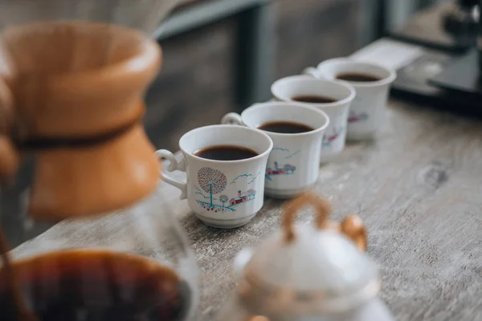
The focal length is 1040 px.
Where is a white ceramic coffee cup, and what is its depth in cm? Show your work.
Position in the image: (221, 177)
Edges: (206, 127), (238, 225)
Size in the image = √((238 − 206)² + (225 − 127)²) = 103 px
Physical size ≈ 8.9 cm
Distance = focal length × physical size ÷ size in the image = 1040 × 8.9 ÷ 103 = 89.9 cm
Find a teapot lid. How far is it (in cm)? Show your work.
Position in the image: (312, 263)
Edges: (243, 271), (369, 258)
Size in the image = √((369 − 243)² + (271 − 258)²) = 127 px
Physical size ≈ 8.2 cm
Distance = focal length × physical size ÷ size in the image = 1040 × 8.2 ÷ 127 = 67.1 cm
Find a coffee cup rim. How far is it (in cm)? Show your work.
Position in the image: (230, 127)
Edges: (179, 142), (272, 145)
Size in the image = √((272 − 179)² + (145 − 142)²) = 93 px
Physical size ≈ 7.9 cm
Distance = focal length × physical size ÷ size in the image = 1040 × 7.9 ÷ 93 = 88.3 cm
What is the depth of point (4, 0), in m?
0.643
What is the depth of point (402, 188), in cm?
98.7
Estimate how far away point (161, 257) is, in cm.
75.3
